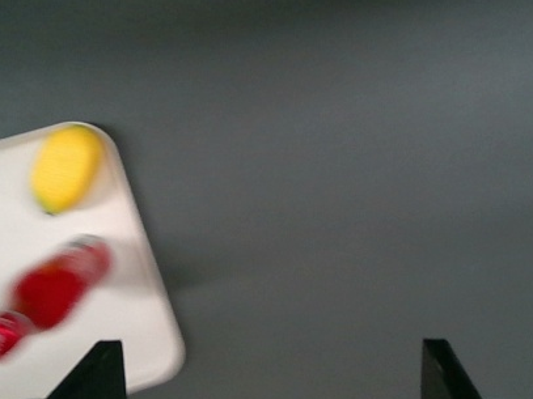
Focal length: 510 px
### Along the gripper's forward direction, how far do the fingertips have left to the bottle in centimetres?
~20.2 centimetres.

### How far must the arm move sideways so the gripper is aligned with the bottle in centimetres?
17.4 centimetres left.

